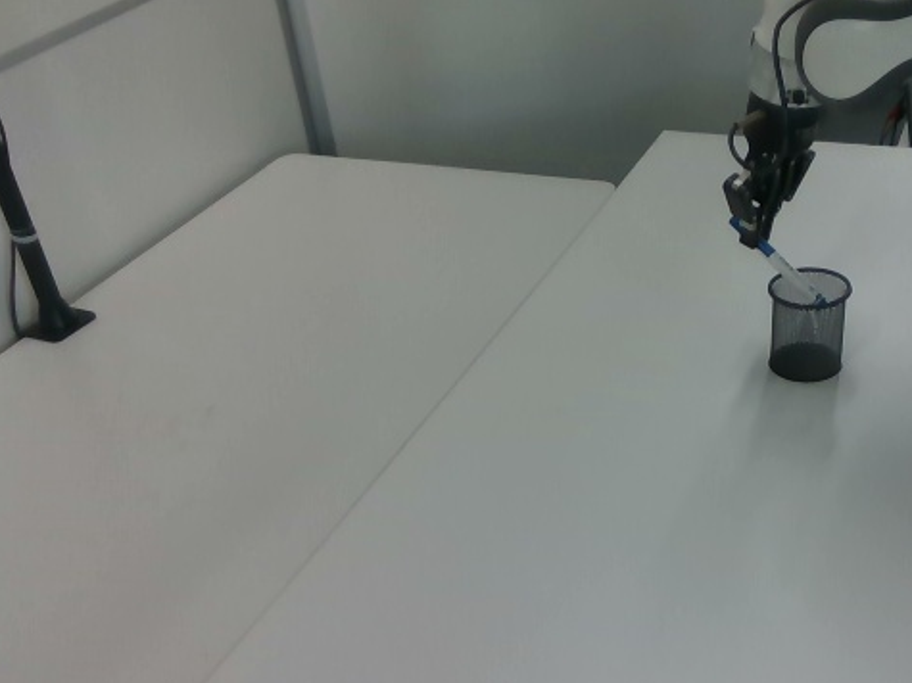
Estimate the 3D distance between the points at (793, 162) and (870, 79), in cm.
24.2
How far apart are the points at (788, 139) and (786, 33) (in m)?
0.11
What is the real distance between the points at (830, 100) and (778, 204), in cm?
25.6
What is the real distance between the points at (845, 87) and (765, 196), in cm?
24.4
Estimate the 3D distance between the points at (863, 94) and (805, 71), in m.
0.06
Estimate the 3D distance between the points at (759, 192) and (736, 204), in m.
0.04
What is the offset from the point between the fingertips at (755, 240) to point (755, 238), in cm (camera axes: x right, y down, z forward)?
-0.3, 0.2, -2.1
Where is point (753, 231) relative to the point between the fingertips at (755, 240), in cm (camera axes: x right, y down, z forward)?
-0.6, -0.5, -2.9
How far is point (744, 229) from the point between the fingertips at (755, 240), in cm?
3.1
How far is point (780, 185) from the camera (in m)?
1.27
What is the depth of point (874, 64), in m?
0.98
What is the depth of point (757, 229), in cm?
128.0
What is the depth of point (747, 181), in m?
1.22
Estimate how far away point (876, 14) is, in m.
0.97
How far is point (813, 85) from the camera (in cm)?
102.3
